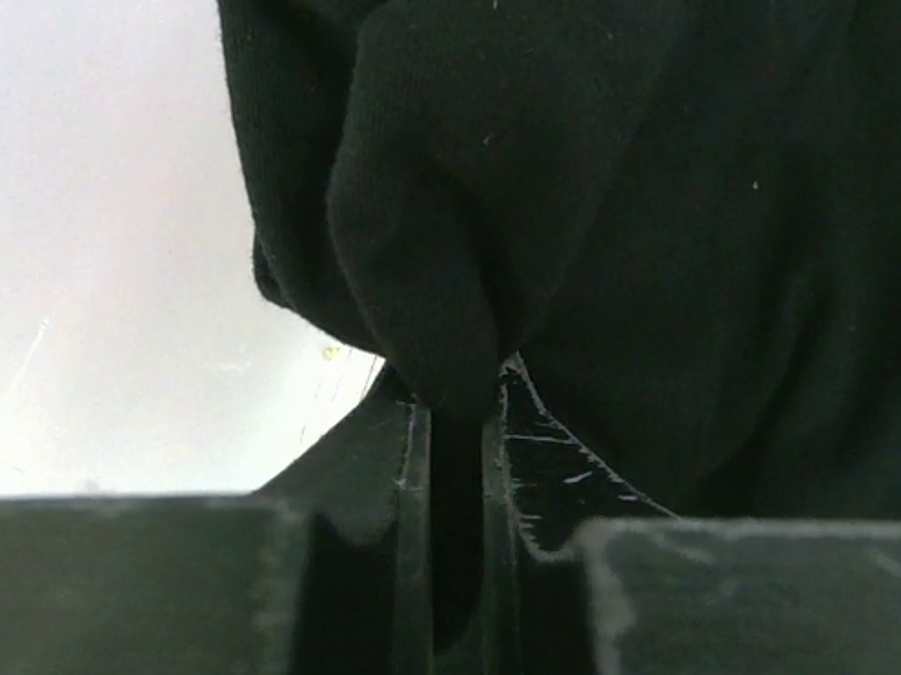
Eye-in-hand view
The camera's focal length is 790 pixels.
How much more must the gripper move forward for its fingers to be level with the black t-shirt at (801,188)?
37 mm

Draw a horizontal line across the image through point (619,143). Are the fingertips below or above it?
below

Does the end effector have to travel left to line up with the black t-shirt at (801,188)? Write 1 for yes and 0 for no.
0

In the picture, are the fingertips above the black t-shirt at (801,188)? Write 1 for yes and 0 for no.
0

